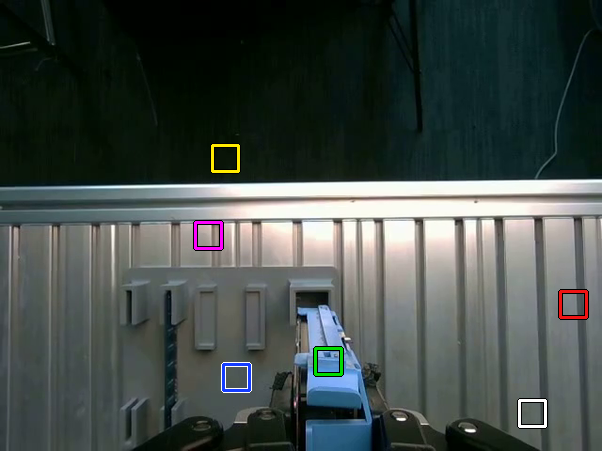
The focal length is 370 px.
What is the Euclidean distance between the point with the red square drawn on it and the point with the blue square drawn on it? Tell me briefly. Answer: Around 33.5 cm.
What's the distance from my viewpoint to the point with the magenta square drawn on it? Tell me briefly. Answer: Looks like 36.1 cm.
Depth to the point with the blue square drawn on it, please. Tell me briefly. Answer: About 34.7 cm from the camera.
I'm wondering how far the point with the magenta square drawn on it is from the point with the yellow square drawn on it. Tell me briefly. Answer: ~83.4 cm
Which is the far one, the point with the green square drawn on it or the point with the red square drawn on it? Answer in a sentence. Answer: That's the point with the red square drawn on it.
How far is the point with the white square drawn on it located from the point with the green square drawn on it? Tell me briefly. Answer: Estimated: 33.1 cm.
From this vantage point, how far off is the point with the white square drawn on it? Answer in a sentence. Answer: It's roughly 35.9 cm from the lens.
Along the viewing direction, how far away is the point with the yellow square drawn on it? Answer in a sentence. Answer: Its depth is about 115.0 cm.
